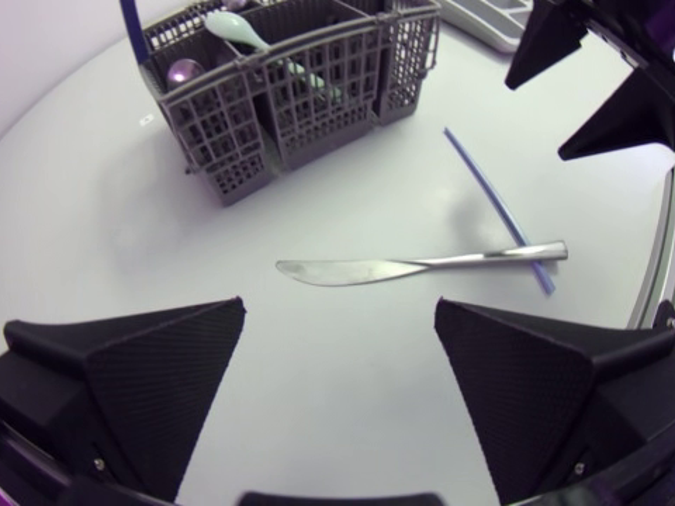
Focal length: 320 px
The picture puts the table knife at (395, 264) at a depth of 0.225 meters.
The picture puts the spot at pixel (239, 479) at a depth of 0.164 meters.
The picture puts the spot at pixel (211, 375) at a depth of 0.082 meters.
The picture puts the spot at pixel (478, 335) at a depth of 0.078 meters.
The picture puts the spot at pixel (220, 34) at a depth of 0.172 meters.
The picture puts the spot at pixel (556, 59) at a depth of 0.163 meters.
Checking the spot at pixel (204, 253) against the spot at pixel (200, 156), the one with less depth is the spot at pixel (200, 156).
